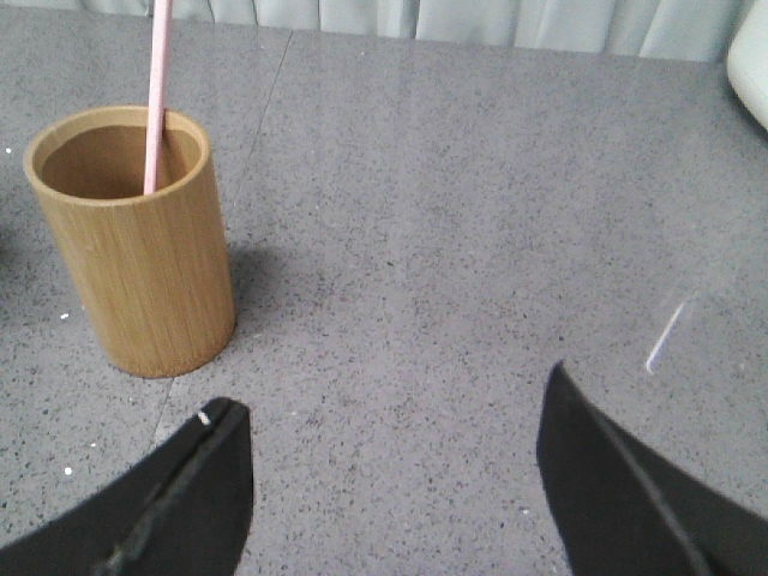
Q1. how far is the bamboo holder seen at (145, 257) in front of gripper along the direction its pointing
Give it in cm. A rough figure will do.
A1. I'd say 16 centimetres.

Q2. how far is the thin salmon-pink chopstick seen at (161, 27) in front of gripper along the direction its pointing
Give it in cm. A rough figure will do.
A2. I'd say 21 centimetres.

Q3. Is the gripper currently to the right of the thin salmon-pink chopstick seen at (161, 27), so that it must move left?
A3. Yes

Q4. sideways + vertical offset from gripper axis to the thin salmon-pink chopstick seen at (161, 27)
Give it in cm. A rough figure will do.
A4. You'd move 11 centimetres to the left and 8 centimetres up.

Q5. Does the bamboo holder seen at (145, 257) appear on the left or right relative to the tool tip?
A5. left

